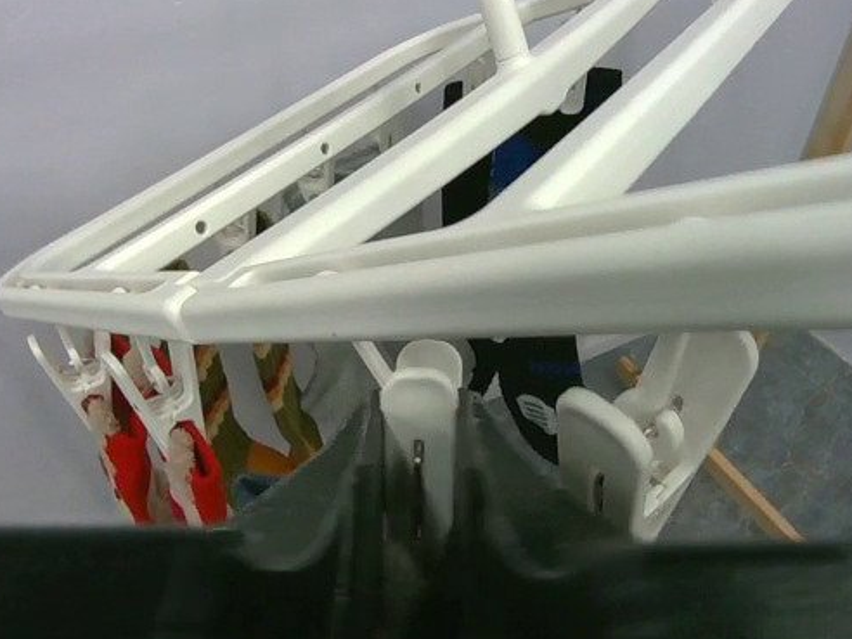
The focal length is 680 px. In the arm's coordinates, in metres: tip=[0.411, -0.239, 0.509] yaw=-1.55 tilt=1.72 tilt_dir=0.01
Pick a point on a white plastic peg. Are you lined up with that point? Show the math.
White plastic peg: at (425, 409)
Spot straight below the gripper: (423, 409)
Gap right in the image ≈ 0.002 m
Gap up in the image ≈ -0.016 m
Image right, in the arm's axes = (cos(yaw), sin(yaw)) = (cos(-1.55), sin(-1.55)) = (0.021, -1.000)
Image up, in the arm's axes = (-sin(yaw), cos(yaw)) = (1.000, 0.021)
Move = gap right × image right + gap up × image up = 0.002 × (0.021, -1.000) + (-0.016) × (1.000, 0.021) = (-0.016, -0.002) m
Goal = tip + move = (0.411, -0.239) + (-0.016, -0.002) = (0.395, -0.241) m
Length of the move = √((-0.016)² + (-0.002)²) = 0.016 m
Lined up (within 0.02 m)? 0.016 < 0.02, so yes
